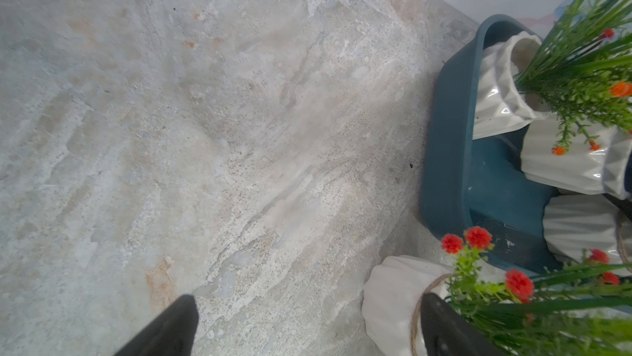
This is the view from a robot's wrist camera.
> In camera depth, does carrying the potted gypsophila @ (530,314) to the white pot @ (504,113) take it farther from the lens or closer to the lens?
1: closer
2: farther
2
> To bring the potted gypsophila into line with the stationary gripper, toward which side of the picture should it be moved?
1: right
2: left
2
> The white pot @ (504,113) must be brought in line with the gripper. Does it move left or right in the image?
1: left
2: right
1
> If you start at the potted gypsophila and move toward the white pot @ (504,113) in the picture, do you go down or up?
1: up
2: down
1
